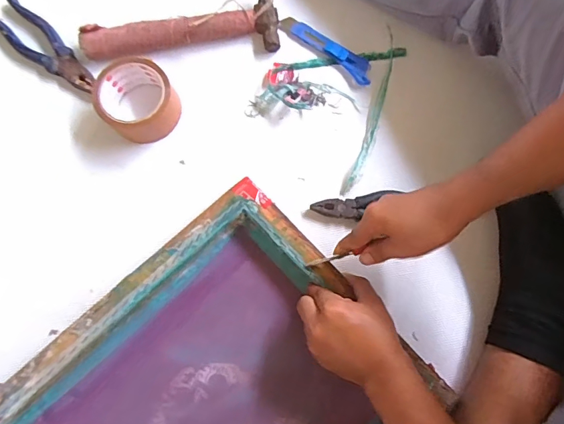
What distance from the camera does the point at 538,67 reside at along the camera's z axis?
0.451 m

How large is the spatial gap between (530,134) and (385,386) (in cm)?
26.6

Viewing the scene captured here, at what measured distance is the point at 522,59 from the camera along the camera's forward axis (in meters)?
0.457

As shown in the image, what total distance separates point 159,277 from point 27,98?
1.032 feet

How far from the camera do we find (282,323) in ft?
1.730

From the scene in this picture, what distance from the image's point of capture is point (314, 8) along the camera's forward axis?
2.027 ft

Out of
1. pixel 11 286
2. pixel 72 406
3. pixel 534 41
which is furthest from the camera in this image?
pixel 11 286

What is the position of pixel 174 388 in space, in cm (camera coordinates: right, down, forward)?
(-12.3, 20.7, 52.0)

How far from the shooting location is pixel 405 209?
417mm

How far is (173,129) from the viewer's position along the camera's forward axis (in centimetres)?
59.2

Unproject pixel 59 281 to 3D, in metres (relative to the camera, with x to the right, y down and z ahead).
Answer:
(-0.274, 0.087, 0.572)

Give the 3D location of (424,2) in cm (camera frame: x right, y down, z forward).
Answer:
(18.3, -26.8, 54.2)

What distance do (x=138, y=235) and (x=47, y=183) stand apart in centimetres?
14.5

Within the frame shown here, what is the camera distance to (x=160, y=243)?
0.564m

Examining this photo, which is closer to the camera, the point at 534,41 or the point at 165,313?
the point at 534,41

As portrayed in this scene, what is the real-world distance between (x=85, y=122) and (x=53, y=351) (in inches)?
11.22

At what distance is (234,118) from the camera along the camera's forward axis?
1.949 feet

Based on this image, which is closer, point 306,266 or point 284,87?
point 306,266

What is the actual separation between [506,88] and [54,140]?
0.604 m

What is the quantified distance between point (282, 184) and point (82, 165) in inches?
10.14

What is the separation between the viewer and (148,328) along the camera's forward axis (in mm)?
529

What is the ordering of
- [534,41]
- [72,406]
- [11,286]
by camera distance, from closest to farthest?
[534,41]
[72,406]
[11,286]

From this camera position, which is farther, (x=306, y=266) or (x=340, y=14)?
(x=340, y=14)
